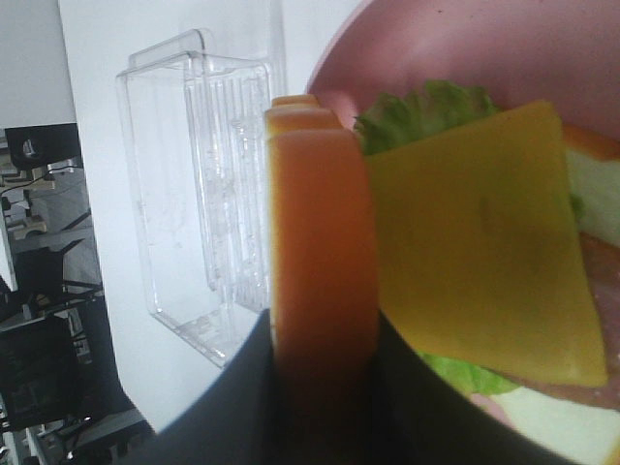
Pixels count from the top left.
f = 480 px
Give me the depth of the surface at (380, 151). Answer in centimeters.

19.2 cm

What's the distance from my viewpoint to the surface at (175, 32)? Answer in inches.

15.0 in

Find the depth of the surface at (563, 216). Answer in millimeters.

138 mm

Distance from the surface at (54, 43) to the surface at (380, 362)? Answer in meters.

0.702 m

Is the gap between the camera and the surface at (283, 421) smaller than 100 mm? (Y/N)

Y

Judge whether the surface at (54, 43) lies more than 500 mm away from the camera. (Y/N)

Y

